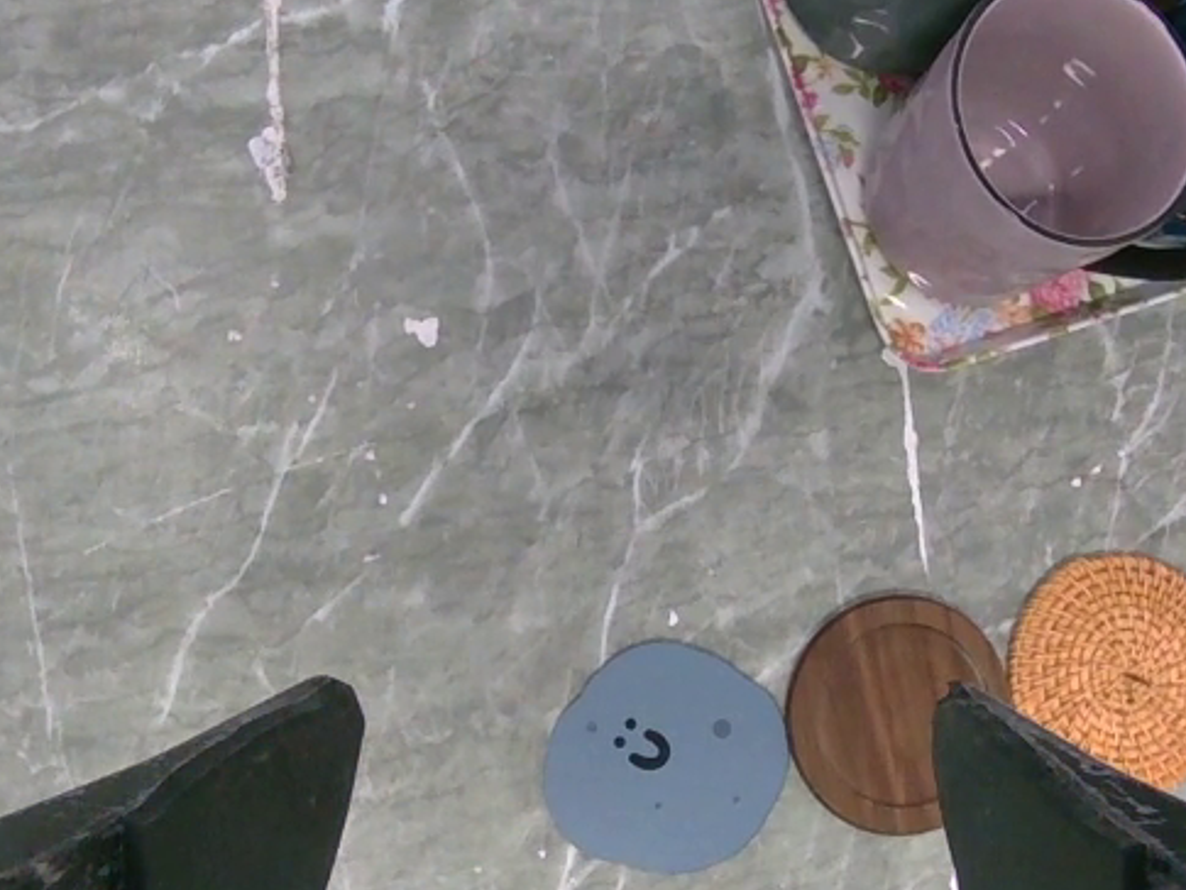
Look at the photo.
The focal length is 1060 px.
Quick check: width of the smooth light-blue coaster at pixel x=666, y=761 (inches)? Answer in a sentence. Width-wise, the smooth light-blue coaster at pixel x=666, y=761 comes in at 3.4 in.
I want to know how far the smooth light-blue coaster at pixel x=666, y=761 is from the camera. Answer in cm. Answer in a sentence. Seen from the camera, the smooth light-blue coaster at pixel x=666, y=761 lies at a depth of 38.4 cm.
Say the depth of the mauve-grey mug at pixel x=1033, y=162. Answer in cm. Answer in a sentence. Looking through the camera, the mauve-grey mug at pixel x=1033, y=162 is about 38.7 cm away.
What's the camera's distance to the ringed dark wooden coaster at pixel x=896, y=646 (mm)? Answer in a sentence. In this image, the depth of the ringed dark wooden coaster at pixel x=896, y=646 is roughly 399 mm.
